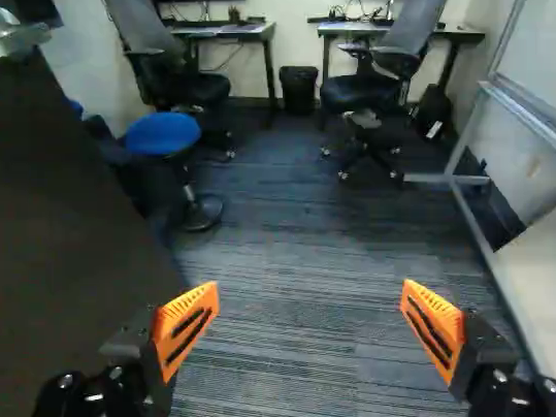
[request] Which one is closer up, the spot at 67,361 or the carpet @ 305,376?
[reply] the spot at 67,361
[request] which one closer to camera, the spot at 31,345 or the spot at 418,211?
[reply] the spot at 31,345
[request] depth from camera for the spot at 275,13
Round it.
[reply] approx. 234 cm
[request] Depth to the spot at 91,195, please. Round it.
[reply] approx. 63 cm
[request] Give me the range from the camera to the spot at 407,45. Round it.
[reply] approx. 138 cm
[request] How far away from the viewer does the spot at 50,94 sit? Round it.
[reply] approx. 55 cm
